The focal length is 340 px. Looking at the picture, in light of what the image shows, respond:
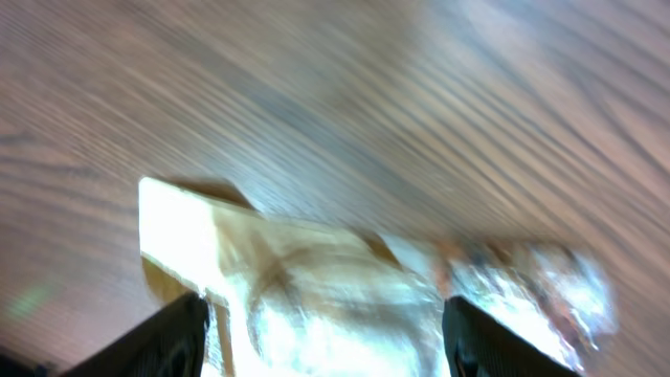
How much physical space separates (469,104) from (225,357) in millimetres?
205

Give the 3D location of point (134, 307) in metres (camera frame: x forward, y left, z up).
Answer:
(0.216, 0.126, -0.077)

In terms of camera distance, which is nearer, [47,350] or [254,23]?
[254,23]

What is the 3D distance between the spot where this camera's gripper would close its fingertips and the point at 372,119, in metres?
0.08

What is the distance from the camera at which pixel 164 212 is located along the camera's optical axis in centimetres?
17.8

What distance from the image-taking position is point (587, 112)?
129 mm

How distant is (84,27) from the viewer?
0.14 m

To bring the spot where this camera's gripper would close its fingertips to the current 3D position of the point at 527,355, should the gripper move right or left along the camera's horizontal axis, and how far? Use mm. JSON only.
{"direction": "right", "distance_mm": 36}

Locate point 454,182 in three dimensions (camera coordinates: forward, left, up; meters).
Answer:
(0.149, -0.054, 0.002)

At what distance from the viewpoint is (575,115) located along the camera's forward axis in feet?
0.43

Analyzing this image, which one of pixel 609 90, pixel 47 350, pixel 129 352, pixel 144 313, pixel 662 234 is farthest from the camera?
pixel 47 350

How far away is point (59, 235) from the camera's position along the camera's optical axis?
197mm

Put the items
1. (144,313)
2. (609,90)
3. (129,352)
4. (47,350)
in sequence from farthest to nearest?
(47,350) → (144,313) → (609,90) → (129,352)

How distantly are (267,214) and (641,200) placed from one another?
0.17 meters

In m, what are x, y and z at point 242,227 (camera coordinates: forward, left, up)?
(0.175, 0.046, -0.021)

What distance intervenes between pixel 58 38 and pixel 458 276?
21.3cm

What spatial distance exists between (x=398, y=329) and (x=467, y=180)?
0.310ft

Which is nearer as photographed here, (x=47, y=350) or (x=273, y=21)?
(x=273, y=21)

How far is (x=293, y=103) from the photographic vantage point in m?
0.14

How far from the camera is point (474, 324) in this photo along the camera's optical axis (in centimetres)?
7.5

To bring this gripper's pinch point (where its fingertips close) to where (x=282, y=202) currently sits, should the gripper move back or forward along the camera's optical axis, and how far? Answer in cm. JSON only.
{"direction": "forward", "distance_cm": 7.1}

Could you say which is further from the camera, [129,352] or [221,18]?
[221,18]

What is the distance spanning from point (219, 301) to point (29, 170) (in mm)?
123

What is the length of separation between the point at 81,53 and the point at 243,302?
145mm

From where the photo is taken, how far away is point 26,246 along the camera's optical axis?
20.5cm

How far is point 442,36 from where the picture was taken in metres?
0.12

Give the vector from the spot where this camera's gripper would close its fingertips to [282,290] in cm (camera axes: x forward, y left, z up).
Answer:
(9.2, 2.7, -2.2)
